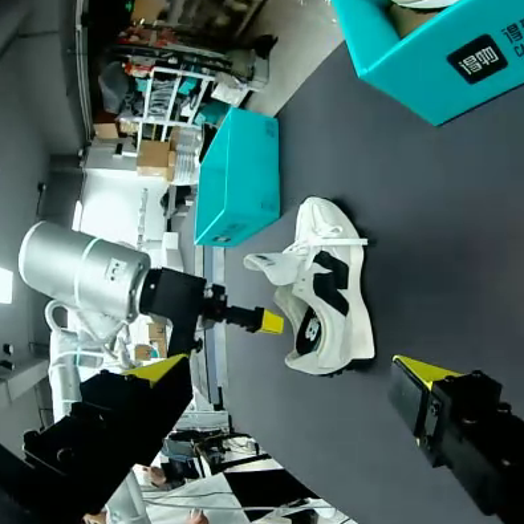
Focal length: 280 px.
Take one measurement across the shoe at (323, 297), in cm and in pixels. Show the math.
Physical size: about 22.9 cm
Edge pixels: (295, 230), (350, 361)
Size in pixels = sqrt((350 - 295)^2 + (361 - 230)^2) = 142 px
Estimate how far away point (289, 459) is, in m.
0.57
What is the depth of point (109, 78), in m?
2.20
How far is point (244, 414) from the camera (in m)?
0.84
